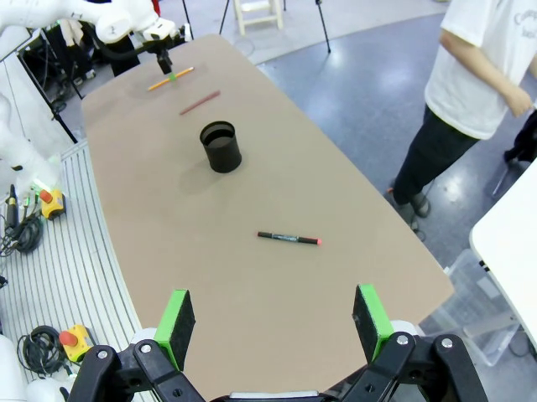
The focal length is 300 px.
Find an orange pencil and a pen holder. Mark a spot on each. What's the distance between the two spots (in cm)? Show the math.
Orange pencil: at (185, 71), depth ~ 95.2 cm
Pen holder: at (216, 137), depth ~ 71.1 cm
Difference in the image plane ~ 34.3 cm
Depth difference = 95.2 - 71.1 = 24.1 cm
Straight-line distance = sqrt(difference in the image plane**2 + depth difference**2) = sqrt(34.3**2 + 24.1**2) = 41.9 cm
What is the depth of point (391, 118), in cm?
199.3
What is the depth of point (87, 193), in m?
0.923
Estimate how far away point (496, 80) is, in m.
0.634
